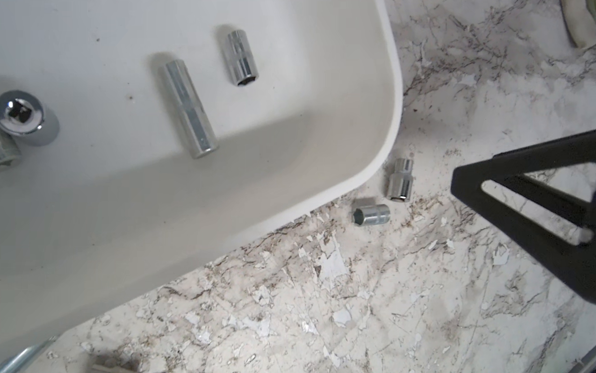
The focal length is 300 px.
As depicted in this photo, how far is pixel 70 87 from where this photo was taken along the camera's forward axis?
0.480 ft

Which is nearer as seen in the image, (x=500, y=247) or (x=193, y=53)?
(x=193, y=53)

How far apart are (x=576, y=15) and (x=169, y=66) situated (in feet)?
1.45

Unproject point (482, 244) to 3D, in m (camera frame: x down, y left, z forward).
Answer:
(0.052, -0.170, 0.300)

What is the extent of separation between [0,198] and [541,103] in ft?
1.52

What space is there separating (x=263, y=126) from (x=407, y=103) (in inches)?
5.18

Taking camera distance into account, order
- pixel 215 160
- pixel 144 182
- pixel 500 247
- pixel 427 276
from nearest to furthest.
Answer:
pixel 144 182
pixel 215 160
pixel 427 276
pixel 500 247

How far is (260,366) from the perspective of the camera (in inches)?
7.36

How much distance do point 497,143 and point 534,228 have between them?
18.7 centimetres

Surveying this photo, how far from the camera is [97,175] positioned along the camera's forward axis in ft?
0.49

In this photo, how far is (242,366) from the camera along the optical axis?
182 millimetres

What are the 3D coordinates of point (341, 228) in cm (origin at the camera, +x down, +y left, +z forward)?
(3.0, -3.1, 22.6)

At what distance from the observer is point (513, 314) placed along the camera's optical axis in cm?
31.7

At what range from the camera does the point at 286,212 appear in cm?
12.9

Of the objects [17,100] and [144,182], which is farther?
[144,182]

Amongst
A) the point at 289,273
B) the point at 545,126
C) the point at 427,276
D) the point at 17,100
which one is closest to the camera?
the point at 17,100

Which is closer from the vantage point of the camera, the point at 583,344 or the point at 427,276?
the point at 427,276

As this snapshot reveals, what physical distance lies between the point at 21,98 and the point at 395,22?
255mm

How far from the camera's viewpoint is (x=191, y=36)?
178 mm

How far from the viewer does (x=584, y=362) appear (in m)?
0.37

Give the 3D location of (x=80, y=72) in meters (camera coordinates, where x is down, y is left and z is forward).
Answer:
(-0.055, 0.112, 0.149)

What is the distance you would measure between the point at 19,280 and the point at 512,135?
40.7 cm

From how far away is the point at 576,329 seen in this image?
372mm
